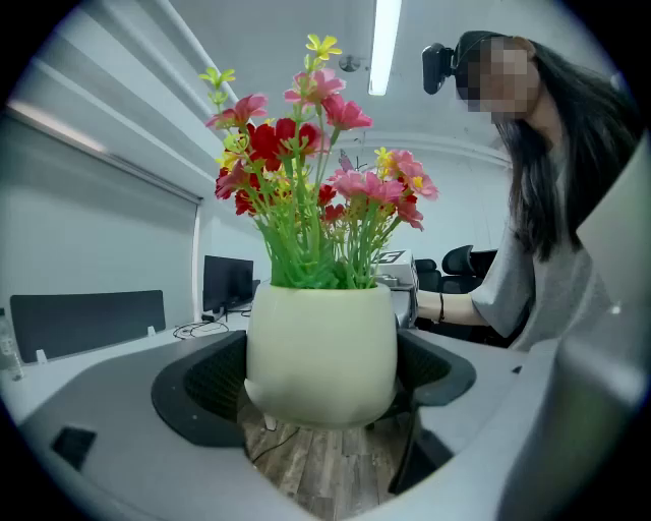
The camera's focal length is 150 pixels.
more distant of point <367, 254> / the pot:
point <367, 254>
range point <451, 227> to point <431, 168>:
0.9m
